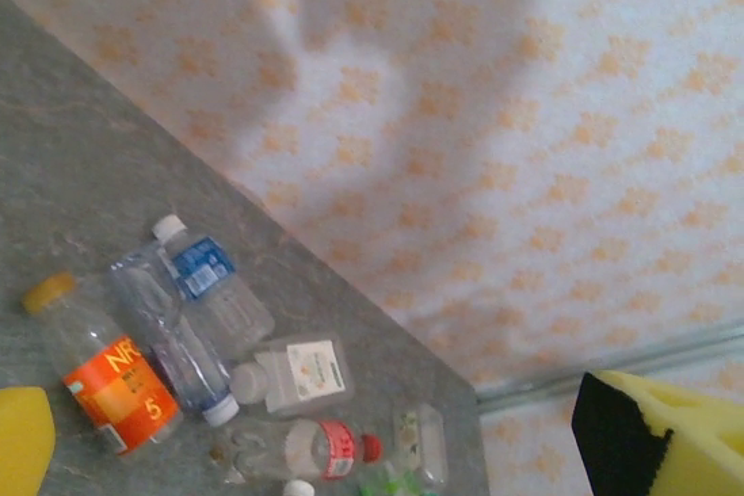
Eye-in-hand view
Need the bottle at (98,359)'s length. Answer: 0.150 meters
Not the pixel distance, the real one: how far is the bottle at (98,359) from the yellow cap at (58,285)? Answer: 0.067 meters
